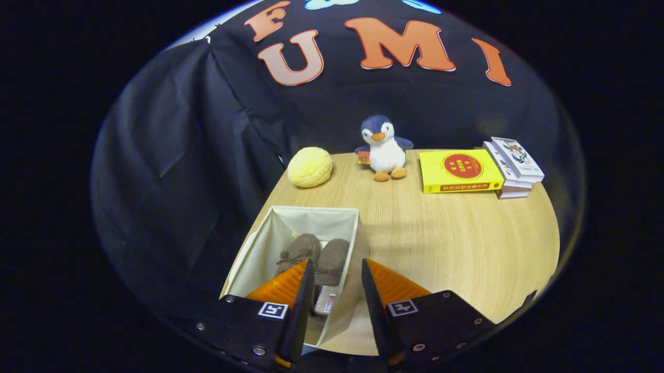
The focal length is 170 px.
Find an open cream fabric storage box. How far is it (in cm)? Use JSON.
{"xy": [317, 213], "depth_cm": 31.2}
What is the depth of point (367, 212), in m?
0.477
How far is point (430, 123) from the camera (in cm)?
57.6
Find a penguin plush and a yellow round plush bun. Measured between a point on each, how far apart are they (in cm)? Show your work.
Penguin plush: at (384, 147), depth: about 49.2 cm
Yellow round plush bun: at (309, 166), depth: about 54.0 cm
Difference across the image: about 24.0 cm
Depth difference = 54.0 - 49.2 = 4.8 cm
Total distance = sqrt(difference across the image^2 + depth difference^2) = sqrt(24.0^2 + 4.8^2) = 24.5 cm
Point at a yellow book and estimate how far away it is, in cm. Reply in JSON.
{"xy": [459, 171], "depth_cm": 42.1}
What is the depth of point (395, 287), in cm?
9.2
